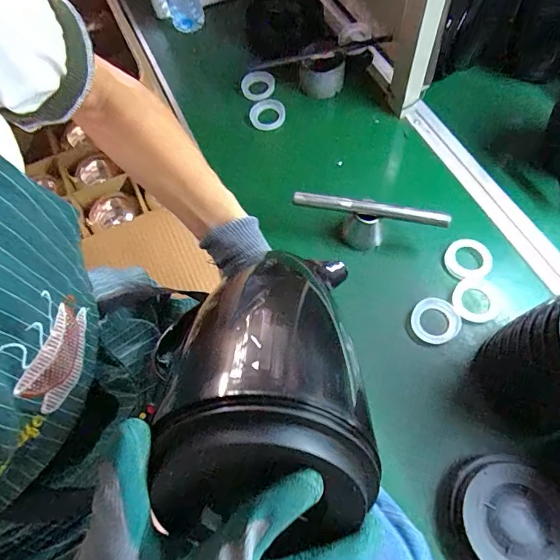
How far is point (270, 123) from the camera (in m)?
0.689
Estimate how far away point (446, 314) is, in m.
0.525
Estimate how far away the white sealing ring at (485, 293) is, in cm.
53.3
